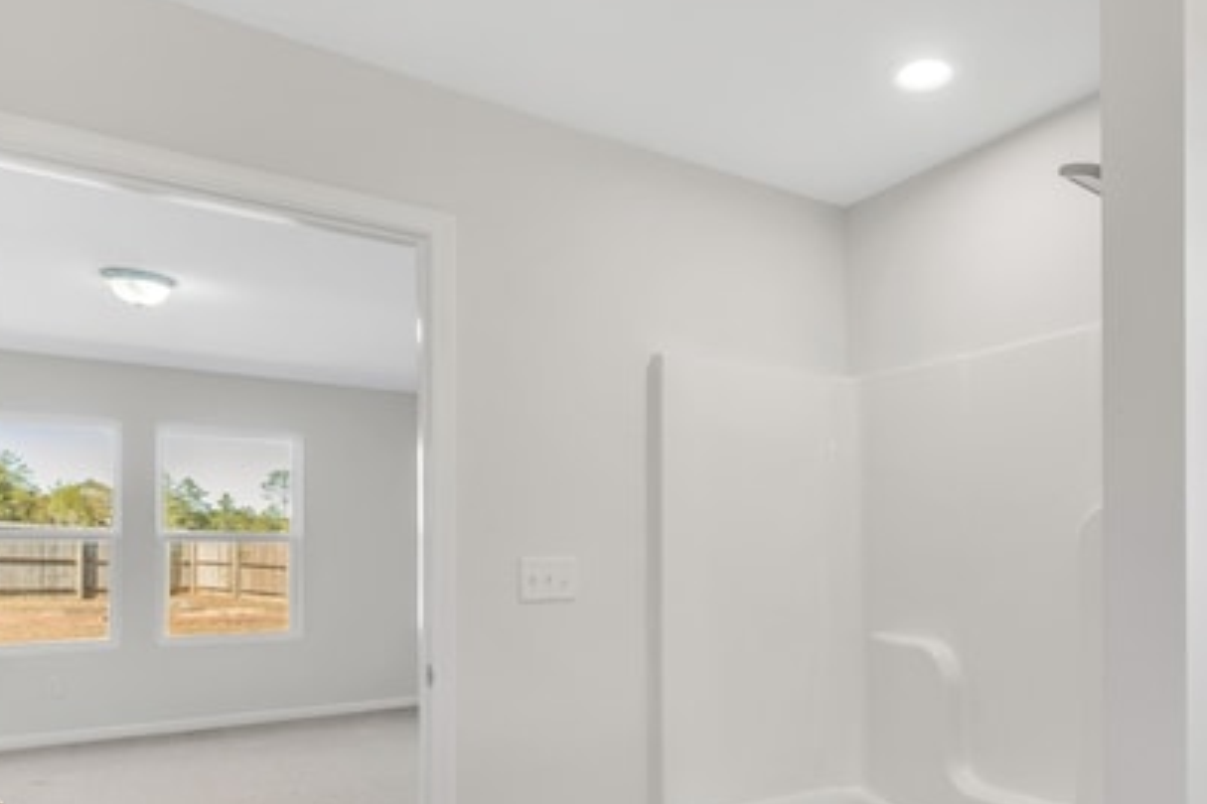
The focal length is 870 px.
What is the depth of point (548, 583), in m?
2.365
